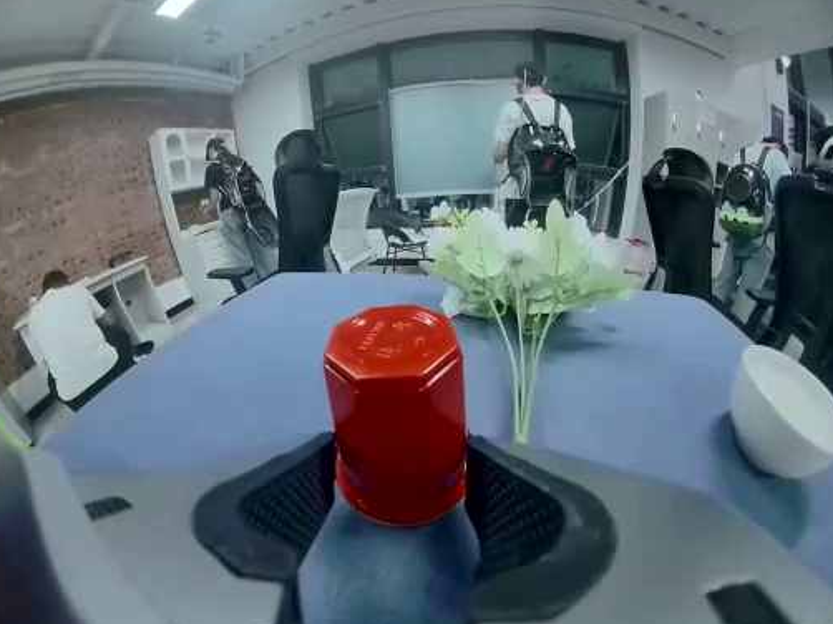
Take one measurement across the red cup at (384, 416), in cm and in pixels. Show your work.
True span ≈ 4.4 cm
Endpoints: (334, 420), (463, 412)
Apparent span = √((463 − 334)² + (420 − 412)²) = 129 px
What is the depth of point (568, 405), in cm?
13.8
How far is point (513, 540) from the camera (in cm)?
5.7
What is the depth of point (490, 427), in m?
0.133
